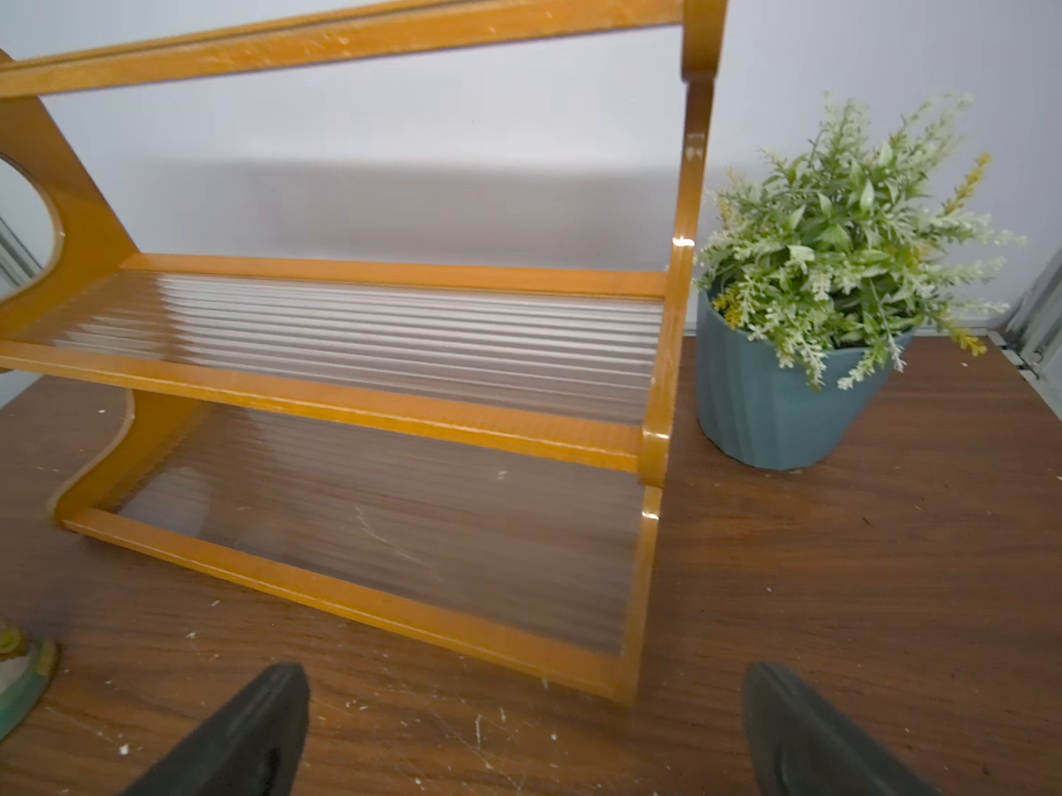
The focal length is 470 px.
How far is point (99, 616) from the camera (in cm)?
36.3
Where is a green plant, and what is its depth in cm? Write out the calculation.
Position in the image: (827, 270)
Edge pixels: (823, 122), (886, 363)
Apparent size = √((886 - 823)² + (363 - 122)²) = 249 px
Physical size ≈ 13.8 cm
Distance = focal length · physical size / apparent size = 470 · 13.8 / 249 = 26.0 cm
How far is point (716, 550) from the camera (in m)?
0.335
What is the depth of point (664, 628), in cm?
30.3
